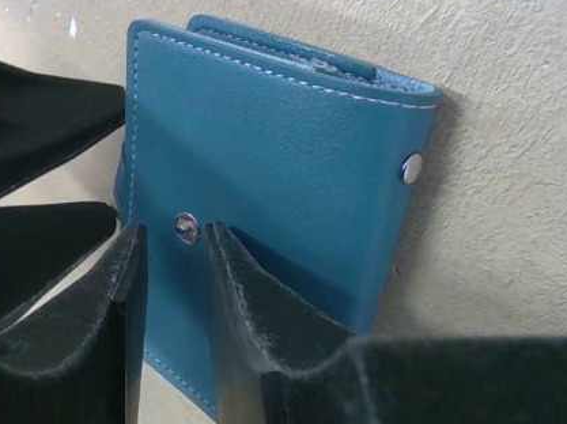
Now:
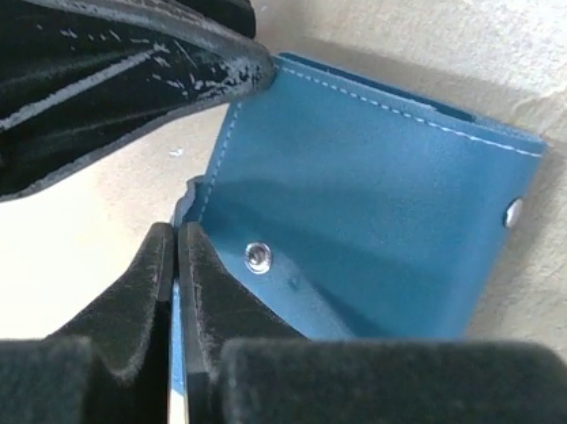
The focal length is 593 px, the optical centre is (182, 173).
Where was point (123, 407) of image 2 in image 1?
on the gripper
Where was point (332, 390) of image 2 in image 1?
on the gripper
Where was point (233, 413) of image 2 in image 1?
on the gripper
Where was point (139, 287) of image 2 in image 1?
on the gripper
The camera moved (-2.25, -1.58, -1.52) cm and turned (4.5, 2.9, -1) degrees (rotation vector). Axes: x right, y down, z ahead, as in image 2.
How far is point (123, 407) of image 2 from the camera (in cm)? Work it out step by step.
Match in image 1: it moves with the camera, so can't triangulate
Estimated depth ≈ 4.6 cm
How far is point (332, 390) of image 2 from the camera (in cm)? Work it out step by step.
Match in image 1: it moves with the camera, so can't triangulate
Estimated depth ≈ 3.2 cm
